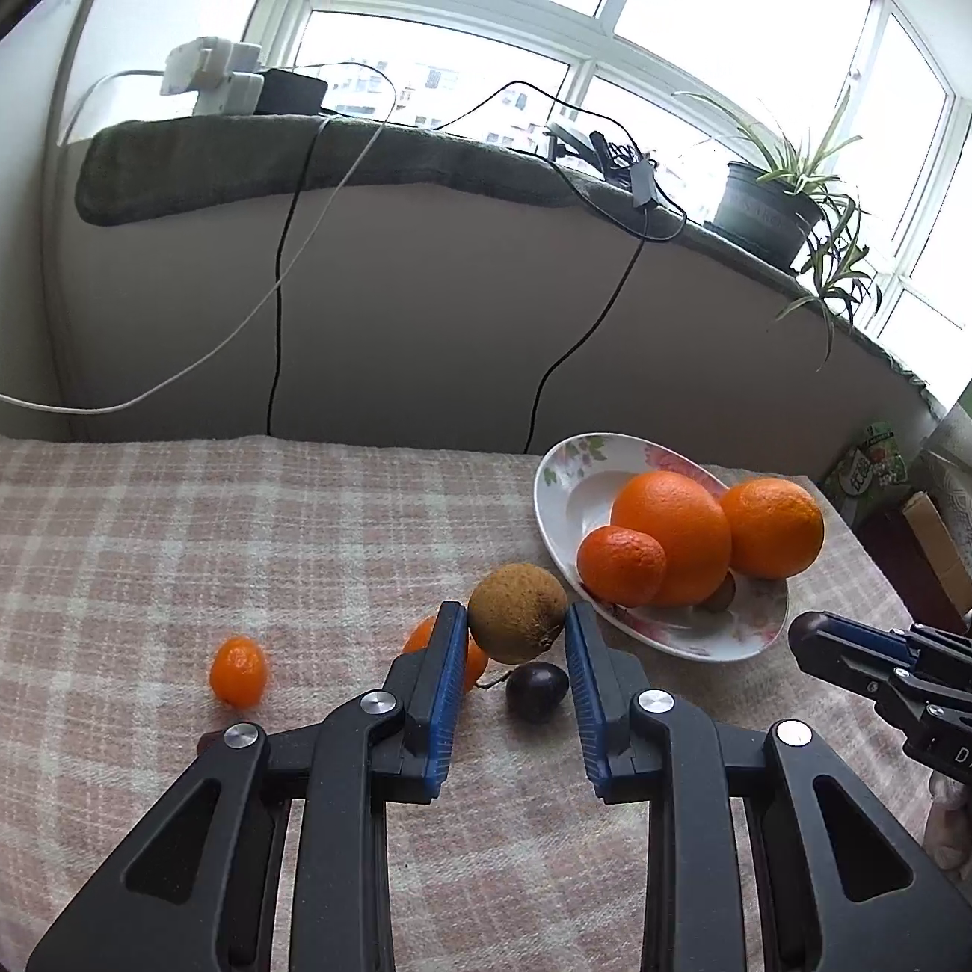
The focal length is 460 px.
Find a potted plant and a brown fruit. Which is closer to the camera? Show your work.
Potted plant: pixel (789, 204), depth ≈ 40.5 cm
Brown fruit: pixel (519, 606), depth ≈ 11.6 cm
Comparison: 11.6 < 40.5
Closer: brown fruit
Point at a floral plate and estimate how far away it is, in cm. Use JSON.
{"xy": [582, 474], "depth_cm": 29.2}
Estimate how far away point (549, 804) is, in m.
0.16
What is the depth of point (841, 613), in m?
0.31
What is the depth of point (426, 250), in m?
0.32
